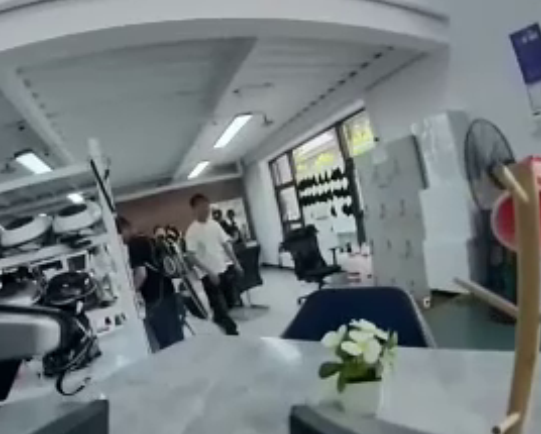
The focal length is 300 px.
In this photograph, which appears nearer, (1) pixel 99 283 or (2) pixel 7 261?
(2) pixel 7 261

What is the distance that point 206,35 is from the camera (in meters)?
1.938

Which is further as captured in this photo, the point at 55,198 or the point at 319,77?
the point at 319,77

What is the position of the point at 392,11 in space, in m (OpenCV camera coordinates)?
(1.132, -1.806, 2.489)

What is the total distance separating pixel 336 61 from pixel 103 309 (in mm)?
3558

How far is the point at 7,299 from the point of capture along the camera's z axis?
1220 millimetres

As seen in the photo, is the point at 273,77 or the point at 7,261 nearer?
the point at 7,261

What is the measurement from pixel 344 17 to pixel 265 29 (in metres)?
0.661

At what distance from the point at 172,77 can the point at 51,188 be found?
173.4 cm

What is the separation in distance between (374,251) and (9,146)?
15.156 ft

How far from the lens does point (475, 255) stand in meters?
2.655

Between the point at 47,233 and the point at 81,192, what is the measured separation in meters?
0.571

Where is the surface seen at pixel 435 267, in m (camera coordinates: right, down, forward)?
(1.663, 0.465, 2.974)

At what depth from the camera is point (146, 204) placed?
4.780 meters

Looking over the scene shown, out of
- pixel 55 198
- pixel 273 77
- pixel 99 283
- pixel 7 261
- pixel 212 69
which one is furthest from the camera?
pixel 273 77

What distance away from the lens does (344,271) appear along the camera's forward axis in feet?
15.677

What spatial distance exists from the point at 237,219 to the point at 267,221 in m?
0.524

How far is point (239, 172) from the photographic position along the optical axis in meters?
5.345

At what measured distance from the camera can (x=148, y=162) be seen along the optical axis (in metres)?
4.663

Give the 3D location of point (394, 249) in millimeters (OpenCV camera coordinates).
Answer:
(1437, 347, 3511)

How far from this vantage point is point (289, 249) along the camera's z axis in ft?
14.164

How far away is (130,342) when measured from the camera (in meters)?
1.945

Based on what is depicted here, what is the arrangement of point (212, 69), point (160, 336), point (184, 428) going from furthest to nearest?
point (212, 69), point (160, 336), point (184, 428)
